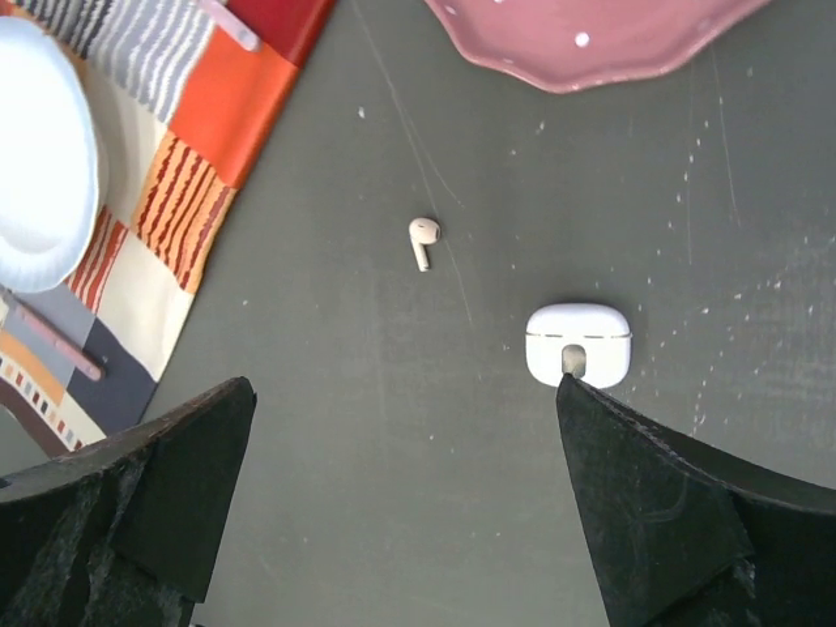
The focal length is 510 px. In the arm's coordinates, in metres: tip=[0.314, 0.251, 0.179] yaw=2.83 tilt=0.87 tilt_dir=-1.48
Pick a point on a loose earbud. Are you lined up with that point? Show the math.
Loose earbud: at (423, 242)
Going straight down, the gripper lands at: (527, 329)
Error right in the image: about -0.059 m
Error up in the image: about 0.050 m
Image right, in the arm's axes = (cos(yaw), sin(yaw)) = (cos(2.83), sin(2.83)) = (-0.952, 0.307)
Image up, in the arm's axes = (-sin(yaw), cos(yaw)) = (-0.307, -0.952)
Move = error right * image right + error up * image up = -0.059 * (-0.952, 0.307) + 0.050 * (-0.307, -0.952) = (0.041, -0.066) m
Target = tip + move = (0.314, 0.251) + (0.041, -0.066) = (0.355, 0.185) m
Distance to move = sqrt(0.041^2 + (-0.066)^2) = 0.078 m
Lined up (within 0.02 m)? 0.078 >= 0.02, so no
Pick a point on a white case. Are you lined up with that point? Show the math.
White case: at (578, 338)
Going straight down, the gripper lands at: (527, 329)
Error right in the image: about 0.032 m
Error up in the image: about 0.000 m
Image right, in the arm's axes = (cos(yaw), sin(yaw)) = (cos(2.83), sin(2.83)) = (-0.952, 0.307)
Image up, in the arm's axes = (-sin(yaw), cos(yaw)) = (-0.307, -0.952)
Move = error right * image right + error up * image up = 0.032 * (-0.952, 0.307) + 0.000 * (-0.307, -0.952) = (-0.030, 0.010) m
Target = tip + move = (0.314, 0.251) + (-0.030, 0.010) = (0.284, 0.261) m
Distance to move = sqrt((-0.030)^2 + 0.010^2) = 0.032 m
Lined up (within 0.02 m)? 0.032 >= 0.02, so no
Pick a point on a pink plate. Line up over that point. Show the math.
Pink plate: at (588, 39)
Going straight down, the gripper lands at: (527, 329)
Error right in the image: about 0.032 m
Error up in the image: about 0.150 m
Image right, in the arm's axes = (cos(yaw), sin(yaw)) = (cos(2.83), sin(2.83)) = (-0.952, 0.307)
Image up, in the arm's axes = (-sin(yaw), cos(yaw)) = (-0.307, -0.952)
Move = error right * image right + error up * image up = 0.032 * (-0.952, 0.307) + 0.150 * (-0.307, -0.952) = (-0.077, -0.133) m
Target = tip + move = (0.314, 0.251) + (-0.077, -0.133) = (0.237, 0.118) m
Distance to move = sqrt((-0.077)^2 + (-0.133)^2) = 0.154 m
Already lined up (within 0.02 m)? 0.154 >= 0.02, so no
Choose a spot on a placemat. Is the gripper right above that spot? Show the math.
Placemat: at (196, 144)
Going straight down, the gripper lands at: (527, 329)
Error right in the image: about -0.238 m
Error up in the image: about 0.124 m
Image right, in the arm's axes = (cos(yaw), sin(yaw)) = (cos(2.83), sin(2.83)) = (-0.952, 0.307)
Image up, in the arm's axes = (-sin(yaw), cos(yaw)) = (-0.307, -0.952)
Move = error right * image right + error up * image up = -0.238 * (-0.952, 0.307) + 0.124 * (-0.307, -0.952) = (0.189, -0.191) m
Target = tip + move = (0.314, 0.251) + (0.189, -0.191) = (0.503, 0.060) m
Distance to move = sqrt(0.189^2 + (-0.191)^2) = 0.269 m
Lined up (within 0.02 m)? 0.269 >= 0.02, so no
